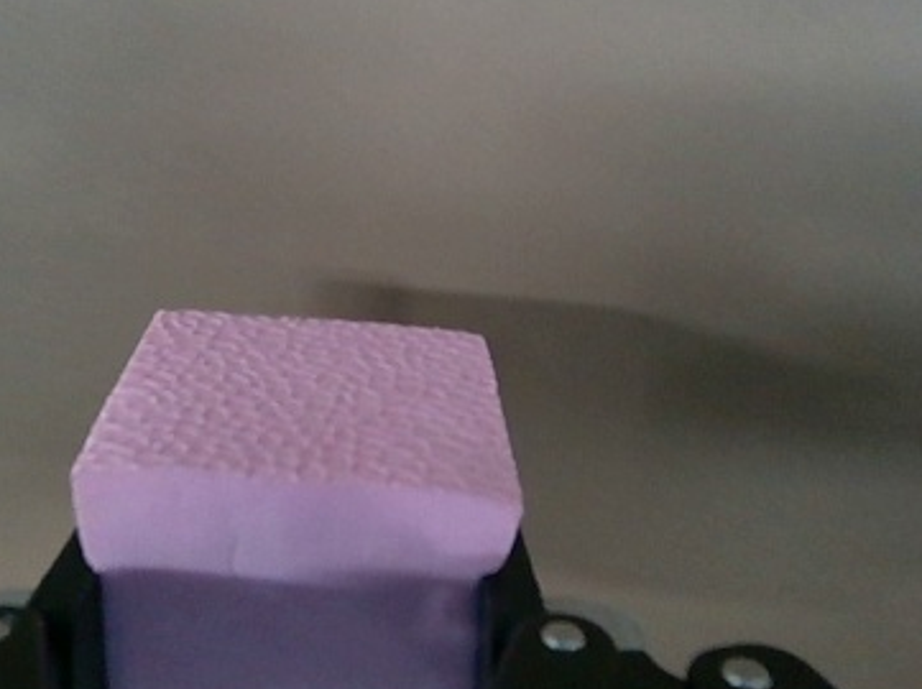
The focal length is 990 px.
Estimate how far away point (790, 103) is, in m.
0.205
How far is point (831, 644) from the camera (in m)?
0.242
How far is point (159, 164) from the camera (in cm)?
22.2
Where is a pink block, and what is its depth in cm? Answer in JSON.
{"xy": [297, 498], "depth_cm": 12.8}
